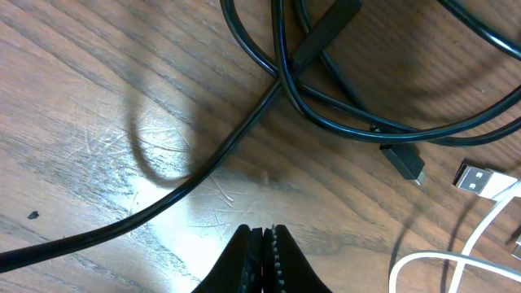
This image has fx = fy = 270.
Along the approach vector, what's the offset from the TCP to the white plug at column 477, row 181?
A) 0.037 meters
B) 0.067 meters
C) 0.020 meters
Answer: A
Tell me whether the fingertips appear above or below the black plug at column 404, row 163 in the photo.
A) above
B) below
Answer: B
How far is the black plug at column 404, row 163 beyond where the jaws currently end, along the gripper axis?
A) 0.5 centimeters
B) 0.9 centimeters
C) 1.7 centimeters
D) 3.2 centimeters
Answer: D
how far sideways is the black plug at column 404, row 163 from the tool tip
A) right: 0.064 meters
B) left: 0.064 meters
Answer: A
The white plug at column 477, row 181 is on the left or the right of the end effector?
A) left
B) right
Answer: B
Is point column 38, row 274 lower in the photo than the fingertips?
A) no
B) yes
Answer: B
